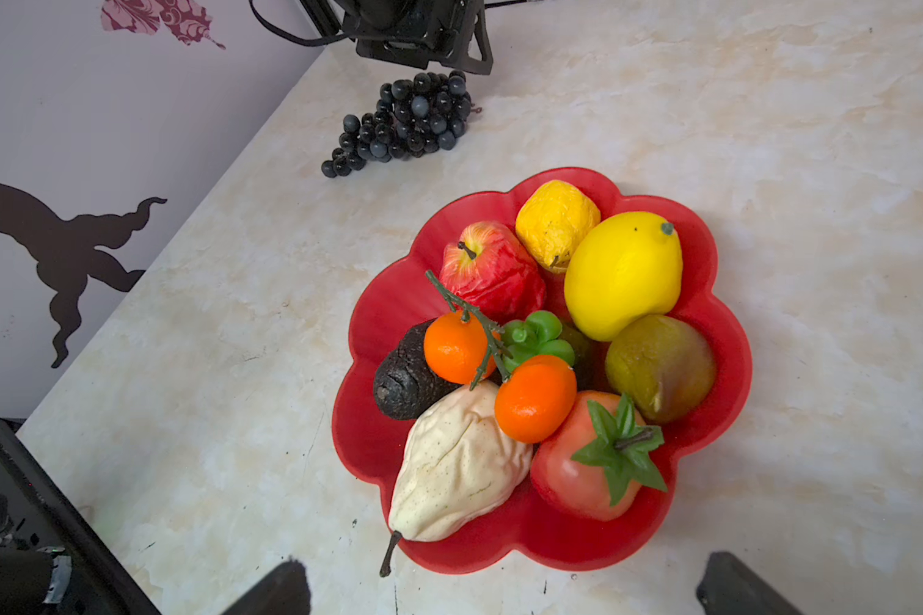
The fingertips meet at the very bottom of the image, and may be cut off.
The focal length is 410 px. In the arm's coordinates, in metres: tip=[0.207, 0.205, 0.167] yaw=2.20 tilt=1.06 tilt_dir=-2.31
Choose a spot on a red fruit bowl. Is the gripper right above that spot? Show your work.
Red fruit bowl: at (572, 543)
Where the gripper would land: (606, 607)
Offset right in the image ≈ -0.007 m
Offset up in the image ≈ 0.024 m
Image right, in the arm's axes = (cos(yaw), sin(yaw)) = (cos(2.20), sin(2.20)) = (-0.589, 0.808)
Image up, in the arm's axes = (-sin(yaw), cos(yaw)) = (-0.808, -0.589)
Move = offset right × image right + offset up × image up = -0.007 × (-0.589, 0.808) + 0.024 × (-0.808, -0.589) = (-0.015, -0.020) m
New position = tip + move = (0.207, 0.205) + (-0.015, -0.020) = (0.192, 0.185) m
Length of the move = √((-0.015)² + (-0.020)²) = 0.025 m
Lined up (within 0.02 m)? 0.025 ≥ 0.02, so no
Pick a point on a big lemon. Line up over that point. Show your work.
Big lemon: at (625, 272)
Where the gripper would land: (606, 607)
Offset right in the image ≈ 0.038 m
Offset up in the image ≈ 0.141 m
Image right, in the arm's axes = (cos(yaw), sin(yaw)) = (cos(2.20), sin(2.20)) = (-0.589, 0.808)
Image up, in the arm's axes = (-sin(yaw), cos(yaw)) = (-0.808, -0.589)
Move = offset right × image right + offset up × image up = 0.038 × (-0.589, 0.808) + 0.141 × (-0.808, -0.589) = (-0.136, -0.052) m
New position = tip + move = (0.207, 0.205) + (-0.136, -0.052) = (0.071, 0.153) m
Length of the move = √((-0.136)² + (-0.052)²) = 0.146 m
Already lined up (within 0.02 m)? 0.146 ≥ 0.02, so no
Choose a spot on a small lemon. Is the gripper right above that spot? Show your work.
Small lemon: at (559, 213)
Where the gripper would land: (606, 607)
Offset right in the image ≈ 0.005 m (measured parallel to the ground, though from here the point appears left of the landing spot)
Offset up in the image ≈ 0.203 m
Image right, in the arm's axes = (cos(yaw), sin(yaw)) = (cos(2.20), sin(2.20)) = (-0.589, 0.808)
Image up, in the arm's axes = (-sin(yaw), cos(yaw)) = (-0.808, -0.589)
Move = offset right × image right + offset up × image up = 0.005 × (-0.589, 0.808) + 0.203 × (-0.808, -0.589) = (-0.167, -0.116) m
New position = tip + move = (0.207, 0.205) + (-0.167, -0.116) = (0.040, 0.089) m
Length of the move = √((-0.167)² + (-0.116)²) = 0.203 m
Lined up (within 0.02 m)? 0.203 ≥ 0.02, so no
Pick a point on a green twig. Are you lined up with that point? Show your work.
Green twig: at (494, 350)
Where the gripper would land: (606, 607)
Offset right in the image ≈ -0.033 m
Offset up in the image ≈ 0.107 m
Image right, in the arm's axes = (cos(yaw), sin(yaw)) = (cos(2.20), sin(2.20)) = (-0.589, 0.808)
Image up, in the arm's axes = (-sin(yaw), cos(yaw)) = (-0.808, -0.589)
Move = offset right × image right + offset up × image up = -0.033 × (-0.589, 0.808) + 0.107 × (-0.808, -0.589) = (-0.067, -0.090) m
New position = tip + move = (0.207, 0.205) + (-0.067, -0.090) = (0.140, 0.115) m
Length of the move = √((-0.067)² + (-0.090)²) = 0.112 m
Lined up (within 0.02 m)? 0.112 ≥ 0.02, so no
